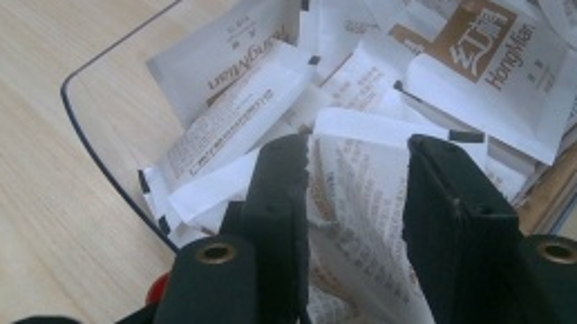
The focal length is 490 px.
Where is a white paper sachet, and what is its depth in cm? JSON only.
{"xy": [499, 70], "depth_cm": 15.1}
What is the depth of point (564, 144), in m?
0.141
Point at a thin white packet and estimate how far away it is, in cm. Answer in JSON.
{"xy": [195, 68], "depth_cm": 16.1}
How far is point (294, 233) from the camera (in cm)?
7.4
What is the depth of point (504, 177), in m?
0.139
